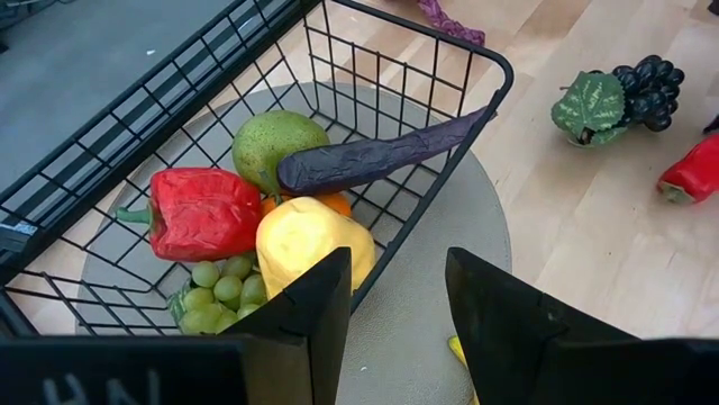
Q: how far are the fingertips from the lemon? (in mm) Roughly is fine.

102

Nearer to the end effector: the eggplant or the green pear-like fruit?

eggplant

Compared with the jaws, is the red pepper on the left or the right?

left

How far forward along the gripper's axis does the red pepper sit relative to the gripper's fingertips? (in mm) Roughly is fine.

140

